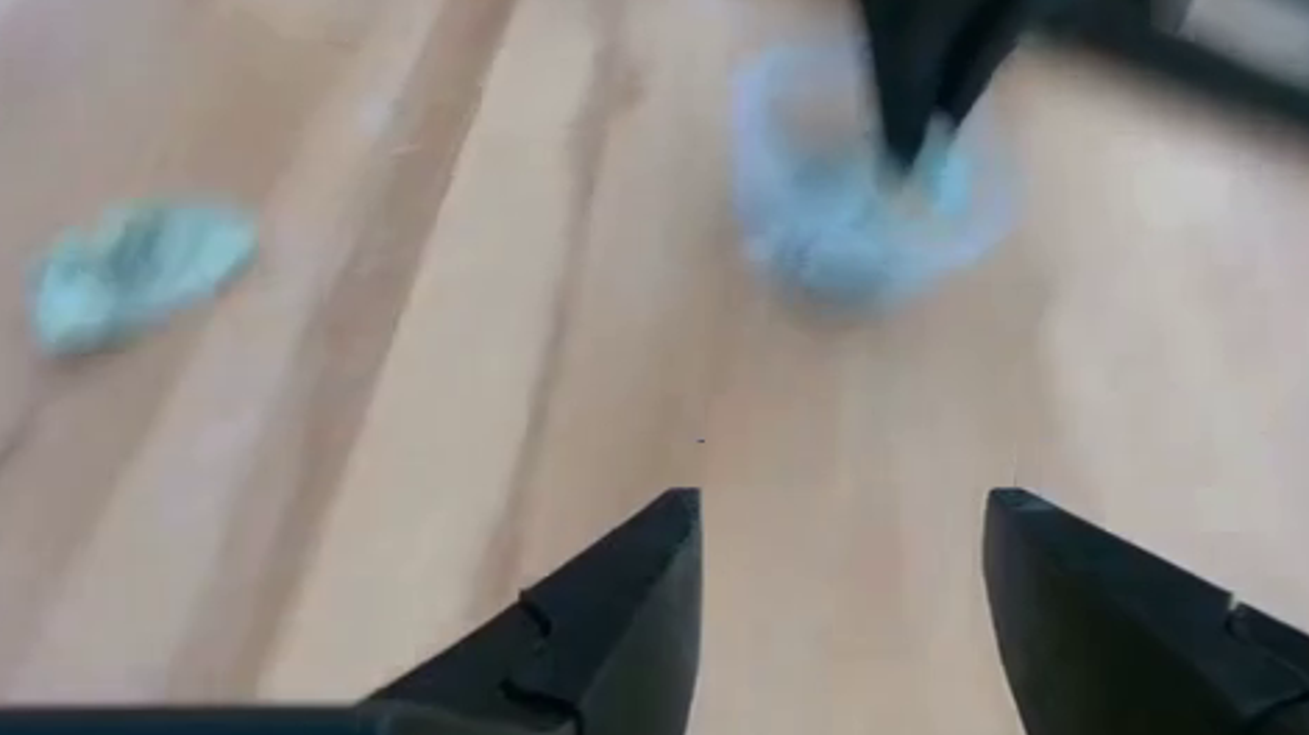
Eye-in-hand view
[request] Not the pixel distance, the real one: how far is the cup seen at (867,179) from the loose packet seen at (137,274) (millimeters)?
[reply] Around 223 millimetres
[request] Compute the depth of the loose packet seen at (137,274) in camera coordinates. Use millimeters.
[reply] Around 233 millimetres
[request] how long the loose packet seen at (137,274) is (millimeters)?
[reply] Around 59 millimetres
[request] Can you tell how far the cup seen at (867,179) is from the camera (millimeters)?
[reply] Around 319 millimetres
